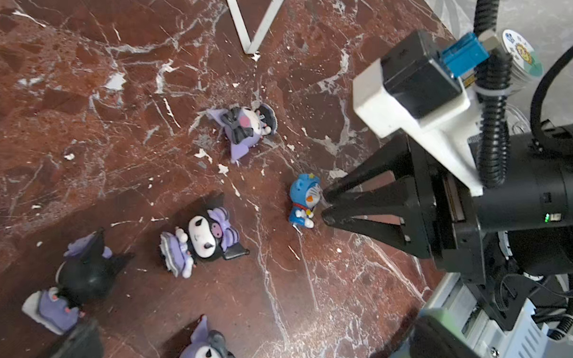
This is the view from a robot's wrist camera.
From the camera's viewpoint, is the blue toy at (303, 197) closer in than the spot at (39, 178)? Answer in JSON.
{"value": false}
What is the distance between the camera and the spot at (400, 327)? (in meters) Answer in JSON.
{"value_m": 0.334}
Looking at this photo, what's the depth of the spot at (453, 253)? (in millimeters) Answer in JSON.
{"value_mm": 221}
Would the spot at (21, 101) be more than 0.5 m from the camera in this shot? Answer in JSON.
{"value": false}
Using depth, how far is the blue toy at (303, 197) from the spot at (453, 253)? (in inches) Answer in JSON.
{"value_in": 5.2}
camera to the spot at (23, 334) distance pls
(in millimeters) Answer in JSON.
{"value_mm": 198}
